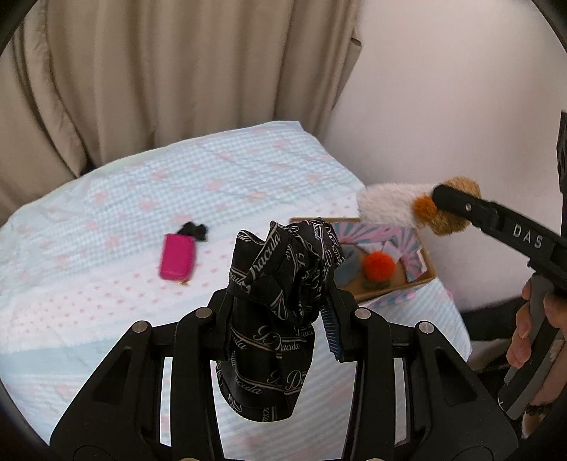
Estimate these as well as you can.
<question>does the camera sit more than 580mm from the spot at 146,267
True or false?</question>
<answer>false</answer>
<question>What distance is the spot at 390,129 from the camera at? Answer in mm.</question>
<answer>665mm or so.</answer>
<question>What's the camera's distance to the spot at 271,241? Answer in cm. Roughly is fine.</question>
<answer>It's 9cm away.</answer>
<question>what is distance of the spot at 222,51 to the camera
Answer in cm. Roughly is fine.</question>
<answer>54cm, roughly.</answer>
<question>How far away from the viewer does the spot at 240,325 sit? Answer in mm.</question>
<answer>Close to 79mm.</answer>
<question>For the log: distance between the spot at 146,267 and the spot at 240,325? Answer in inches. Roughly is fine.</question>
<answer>It's about 18in.</answer>
